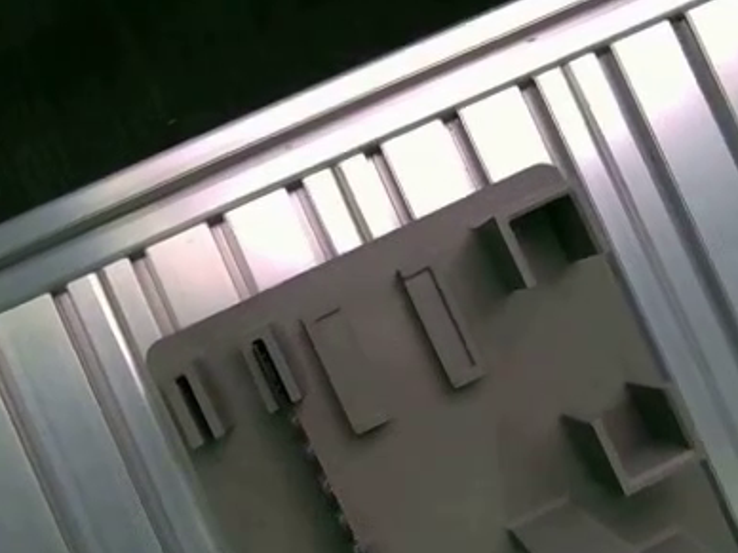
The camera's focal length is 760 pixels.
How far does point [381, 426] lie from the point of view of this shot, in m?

approx. 0.340 metres

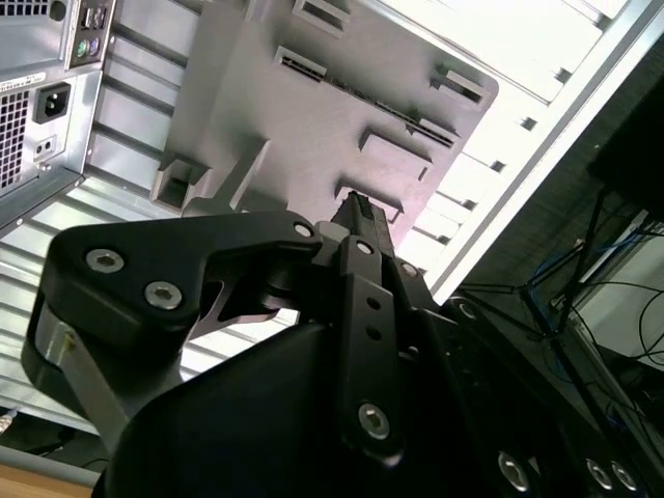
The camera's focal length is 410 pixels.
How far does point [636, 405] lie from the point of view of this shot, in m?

approx. 1.030 metres

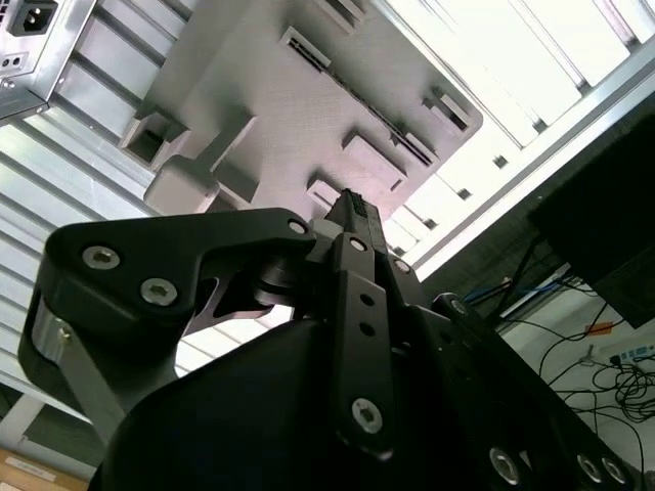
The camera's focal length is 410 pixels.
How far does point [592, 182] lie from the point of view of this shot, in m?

approx. 1.132 metres

